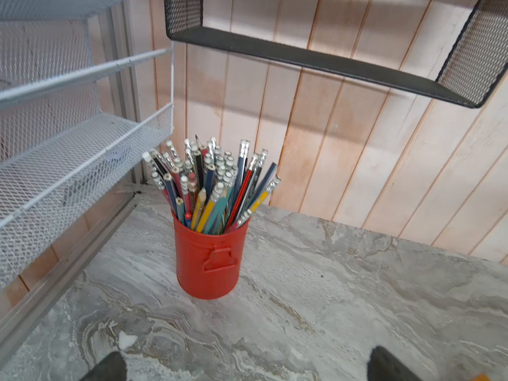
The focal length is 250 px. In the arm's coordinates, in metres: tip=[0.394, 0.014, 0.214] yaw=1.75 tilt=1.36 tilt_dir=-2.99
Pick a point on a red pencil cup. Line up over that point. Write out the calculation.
Red pencil cup: pixel (207, 261)
Going straight down, the gripper lands: below the image
Offset right in the image: about -0.025 m
Offset up in the image: about 0.151 m
Image right, in the arm's axes = (cos(yaw), sin(yaw)) = (cos(1.75), sin(1.75)) = (-0.178, 0.984)
Image up, in the arm's axes = (-sin(yaw), cos(yaw)) = (-0.984, -0.178)
Move = offset right * image right + offset up * image up = -0.025 * (-0.178, 0.984) + 0.151 * (-0.984, -0.178) = (-0.144, -0.051) m
Goal = tip + move = (0.394, 0.014) + (-0.144, -0.051) = (0.250, -0.037) m
Distance to move = sqrt((-0.144)^2 + (-0.051)^2) = 0.153 m
Lined up already (within 0.02 m)? 0.153 >= 0.02, so no
